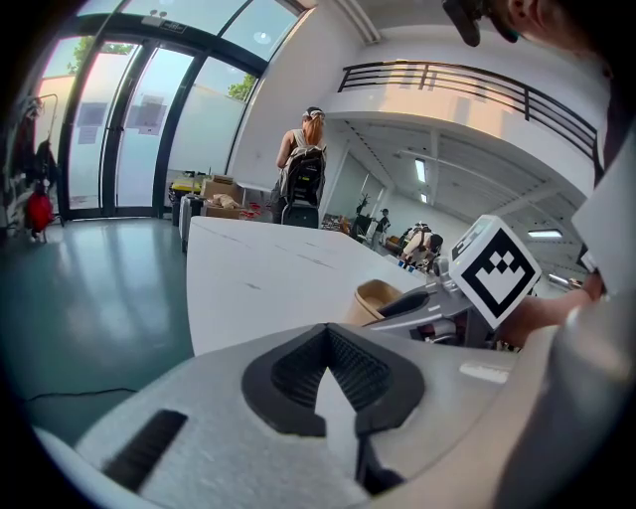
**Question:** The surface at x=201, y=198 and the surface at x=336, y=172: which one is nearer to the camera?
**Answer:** the surface at x=201, y=198

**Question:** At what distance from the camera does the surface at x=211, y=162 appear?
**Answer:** 5.6 ft

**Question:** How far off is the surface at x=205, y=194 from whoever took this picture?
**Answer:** 4.8 ft

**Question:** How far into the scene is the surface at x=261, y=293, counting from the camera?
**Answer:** 0.7 ft

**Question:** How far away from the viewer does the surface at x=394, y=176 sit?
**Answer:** 13.9 ft

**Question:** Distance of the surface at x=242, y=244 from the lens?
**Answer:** 1.1 ft

